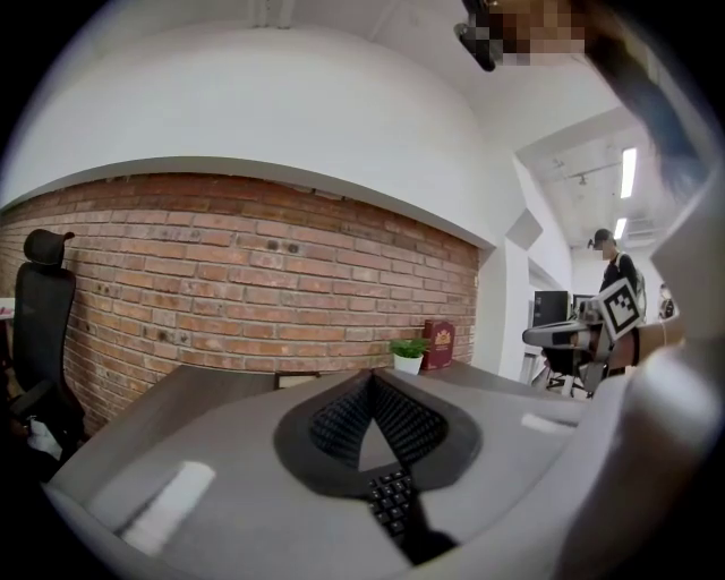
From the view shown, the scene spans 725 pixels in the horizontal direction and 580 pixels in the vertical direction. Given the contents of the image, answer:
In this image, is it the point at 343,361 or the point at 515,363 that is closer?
the point at 343,361

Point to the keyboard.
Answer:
(391,503)

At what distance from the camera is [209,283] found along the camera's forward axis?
0.44 meters

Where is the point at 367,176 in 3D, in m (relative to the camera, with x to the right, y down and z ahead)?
(0.010, -0.380, 0.518)

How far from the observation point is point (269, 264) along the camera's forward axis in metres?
0.53

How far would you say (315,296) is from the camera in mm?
588

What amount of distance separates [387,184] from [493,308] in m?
0.90

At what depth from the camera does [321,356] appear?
58.8 cm

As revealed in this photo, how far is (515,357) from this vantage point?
855 millimetres

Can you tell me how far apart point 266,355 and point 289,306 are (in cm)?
18.7

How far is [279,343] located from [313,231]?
41.4 centimetres

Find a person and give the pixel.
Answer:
(613, 265)

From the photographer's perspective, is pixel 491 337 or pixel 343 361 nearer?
pixel 343 361

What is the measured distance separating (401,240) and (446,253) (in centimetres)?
30.4

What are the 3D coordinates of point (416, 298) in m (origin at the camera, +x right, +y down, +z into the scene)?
(0.238, 0.048, 0.765)

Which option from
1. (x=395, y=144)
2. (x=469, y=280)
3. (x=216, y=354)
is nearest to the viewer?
(x=216, y=354)

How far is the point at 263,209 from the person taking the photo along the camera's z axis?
0.52m

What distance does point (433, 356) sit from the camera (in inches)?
26.99

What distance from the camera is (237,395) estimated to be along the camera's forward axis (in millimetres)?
346
